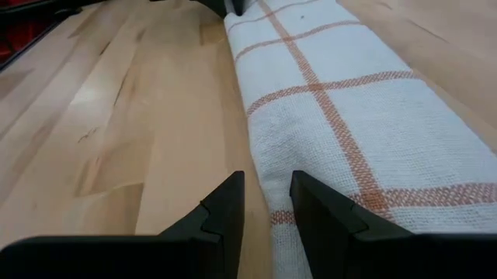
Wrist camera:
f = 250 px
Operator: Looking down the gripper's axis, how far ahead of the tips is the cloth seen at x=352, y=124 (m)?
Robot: 0.023
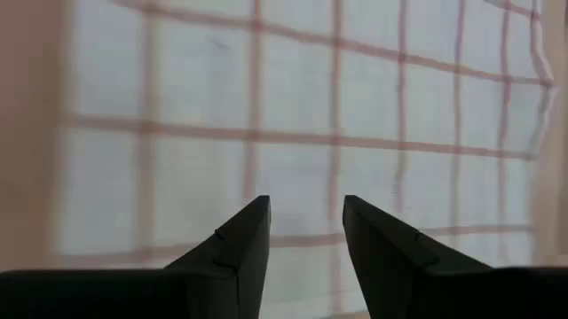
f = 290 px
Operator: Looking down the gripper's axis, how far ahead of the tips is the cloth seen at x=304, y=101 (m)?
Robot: 0.093
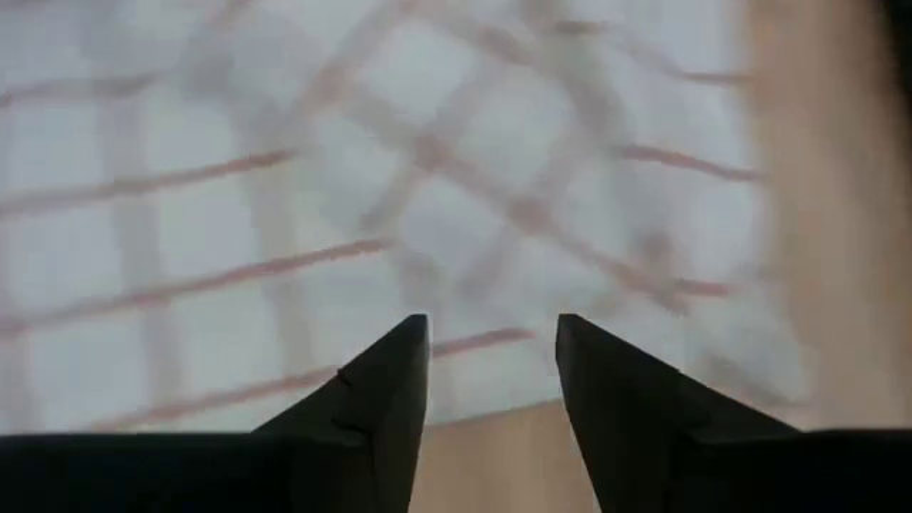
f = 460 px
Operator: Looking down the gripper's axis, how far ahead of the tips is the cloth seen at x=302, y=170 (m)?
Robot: 0.145
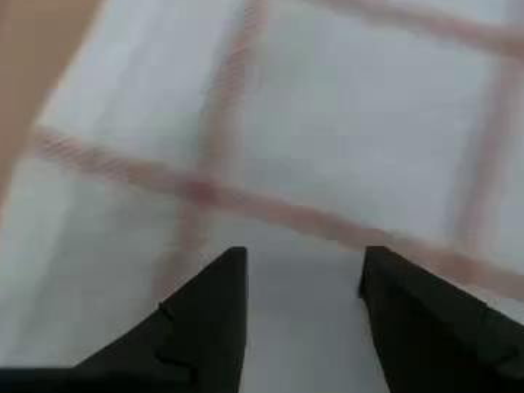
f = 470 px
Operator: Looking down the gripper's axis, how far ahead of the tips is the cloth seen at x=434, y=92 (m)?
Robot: 0.034
